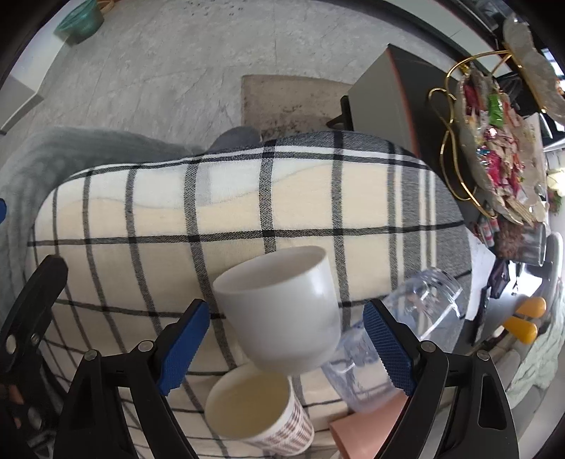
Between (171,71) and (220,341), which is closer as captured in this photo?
(220,341)

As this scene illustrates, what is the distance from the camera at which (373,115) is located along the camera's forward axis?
14.59 inches

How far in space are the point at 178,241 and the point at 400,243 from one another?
0.182m

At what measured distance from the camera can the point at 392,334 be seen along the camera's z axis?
76 mm

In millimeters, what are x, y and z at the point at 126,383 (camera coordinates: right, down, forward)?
(-60, 53, 52)

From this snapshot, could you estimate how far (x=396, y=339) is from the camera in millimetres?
73

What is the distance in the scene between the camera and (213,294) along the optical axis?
0.152m

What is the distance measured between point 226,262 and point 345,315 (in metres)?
0.106

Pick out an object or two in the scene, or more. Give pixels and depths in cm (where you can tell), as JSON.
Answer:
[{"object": "pink block", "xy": [370, 427]}, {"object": "clear glass mug", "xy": [428, 306]}, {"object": "plain white cup", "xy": [282, 310], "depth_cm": 9.5}, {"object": "side table", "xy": [406, 106], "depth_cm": 26.8}, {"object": "snack stand", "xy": [494, 159]}, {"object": "checked cloth", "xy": [247, 212], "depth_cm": 15.1}]

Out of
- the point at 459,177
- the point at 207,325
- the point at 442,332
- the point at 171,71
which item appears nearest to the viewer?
the point at 207,325

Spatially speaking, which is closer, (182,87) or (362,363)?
(362,363)

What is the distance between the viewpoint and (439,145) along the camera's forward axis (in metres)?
0.272

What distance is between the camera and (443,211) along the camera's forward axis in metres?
0.181

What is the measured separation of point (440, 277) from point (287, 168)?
0.150 meters

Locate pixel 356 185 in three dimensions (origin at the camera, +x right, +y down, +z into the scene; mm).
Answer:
(57, -45, 162)

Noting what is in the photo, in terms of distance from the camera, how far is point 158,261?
14.3 cm

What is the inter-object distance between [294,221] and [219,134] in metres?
0.574

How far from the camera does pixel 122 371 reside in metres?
0.052
